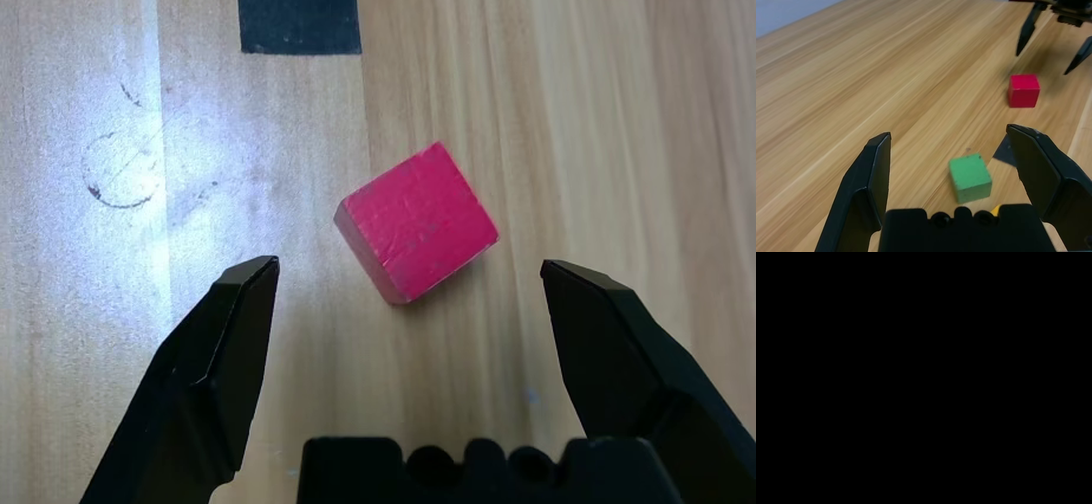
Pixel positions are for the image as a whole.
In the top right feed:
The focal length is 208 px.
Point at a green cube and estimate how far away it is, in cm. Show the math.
Position in the image: (970, 178)
Edge pixels: (965, 156), (977, 200)
Apparent size = √((977 - 965)² + (200 - 156)²) = 46 px
Actual size ≈ 5.3 cm
Depth = focal length · actual size / apparent size = 208 · 5.3 / 46 = 24.0 cm
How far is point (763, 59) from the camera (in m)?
0.54
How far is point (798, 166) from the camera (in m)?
0.31
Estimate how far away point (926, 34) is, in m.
0.54
